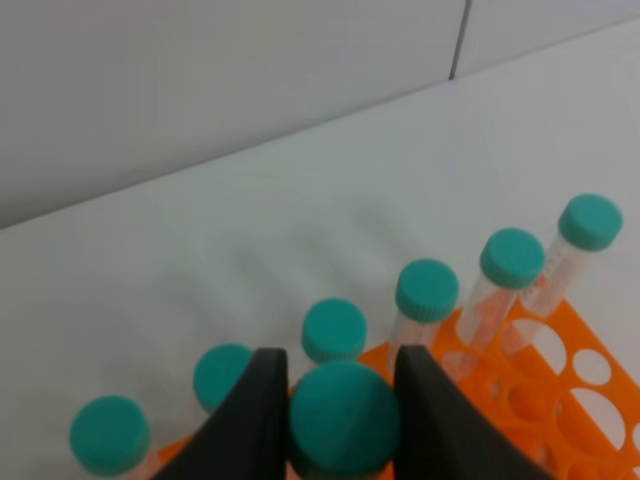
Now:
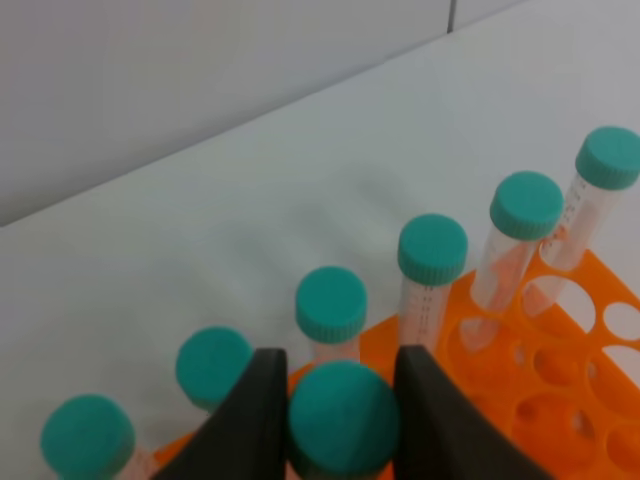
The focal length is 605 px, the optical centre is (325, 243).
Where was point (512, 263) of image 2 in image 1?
[495, 307]
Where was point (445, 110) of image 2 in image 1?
[443, 152]
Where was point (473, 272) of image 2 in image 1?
[459, 310]
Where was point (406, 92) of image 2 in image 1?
[407, 132]
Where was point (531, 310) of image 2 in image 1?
[508, 349]
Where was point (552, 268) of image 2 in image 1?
[530, 312]
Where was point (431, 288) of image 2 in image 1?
[423, 324]
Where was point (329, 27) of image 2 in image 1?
[341, 65]
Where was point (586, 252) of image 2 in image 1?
[562, 301]
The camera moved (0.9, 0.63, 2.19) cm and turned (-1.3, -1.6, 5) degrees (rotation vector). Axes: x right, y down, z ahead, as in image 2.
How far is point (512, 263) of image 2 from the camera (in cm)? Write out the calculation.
In image 1: (495, 307)
Lens distortion: small
Corrected for the turn = (495, 307) rotated by (1.3, 1.6, -5) degrees = (517, 278)
Disparity in y = 278 - 263 = 15 px
Pixels from centre = 278 - 243 = 35 px
Depth = (focal length · move down - pixels from centre · move ahead) / disparity = (605 · 0.63 - 35 · 2.19) / 15 = (381.15 - 76.65) / 15 = 304.5 / 15 = 20.3 cm
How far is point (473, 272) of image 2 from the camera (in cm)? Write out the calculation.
In image 1: (459, 310)
Lens distortion: small
Corrected for the turn = (459, 310) rotated by (1.3, 1.6, -5) degrees = (481, 284)
Disparity in y = 284 - 272 = 12 px
Pixels from centre = 284 - 243 = 41 px
Depth = (focal length · move down - pixels from centre · move ahead) / disparity = (605 · 0.63 - 41 · 2.19) / 12 = (381.15 - 89.79) / 12 = 291.36 / 12 = 24.3 cm
